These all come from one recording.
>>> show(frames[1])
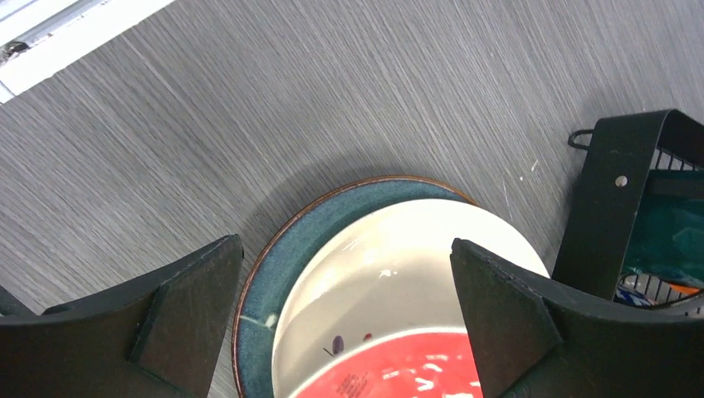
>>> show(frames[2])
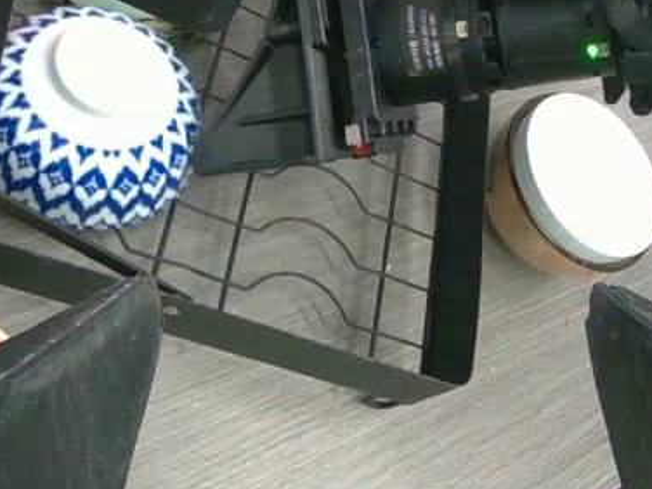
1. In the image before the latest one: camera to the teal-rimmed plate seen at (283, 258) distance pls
21.7 cm
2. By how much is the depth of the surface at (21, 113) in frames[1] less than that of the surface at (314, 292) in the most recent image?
24.4 cm
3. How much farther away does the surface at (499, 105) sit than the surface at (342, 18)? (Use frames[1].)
4.8 cm
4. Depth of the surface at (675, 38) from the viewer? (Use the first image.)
35.0 cm
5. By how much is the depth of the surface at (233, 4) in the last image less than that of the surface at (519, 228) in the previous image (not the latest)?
13.2 cm
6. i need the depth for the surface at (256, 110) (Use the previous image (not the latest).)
22.8 cm
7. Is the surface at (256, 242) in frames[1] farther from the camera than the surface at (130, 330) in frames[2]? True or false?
true
